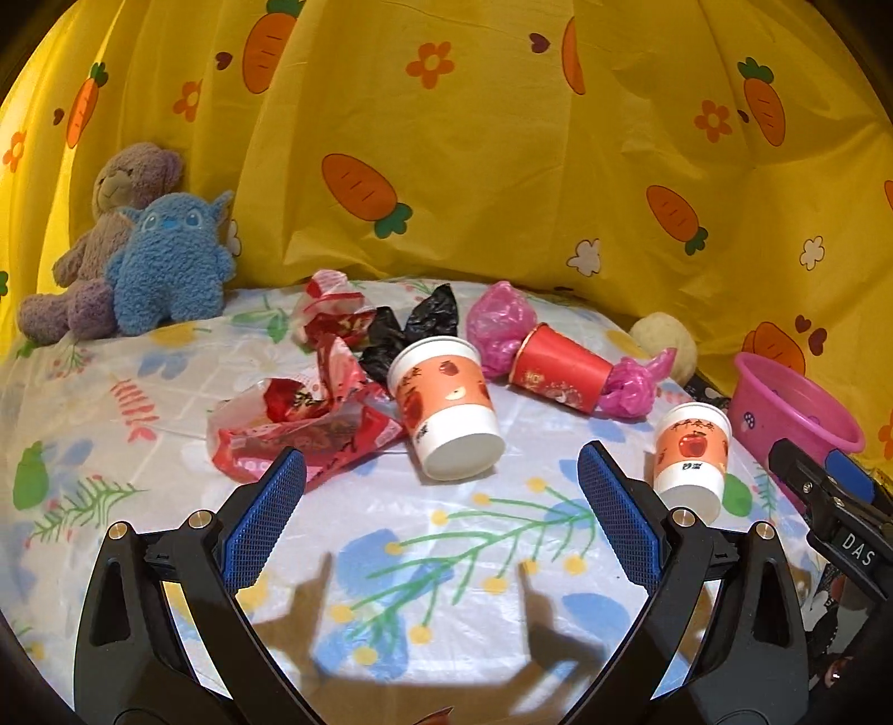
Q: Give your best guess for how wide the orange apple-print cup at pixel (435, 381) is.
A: 0.058 metres
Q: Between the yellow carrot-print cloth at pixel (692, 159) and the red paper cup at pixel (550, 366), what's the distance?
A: 0.536 metres
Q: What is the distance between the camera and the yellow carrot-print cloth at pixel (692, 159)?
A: 0.418 metres
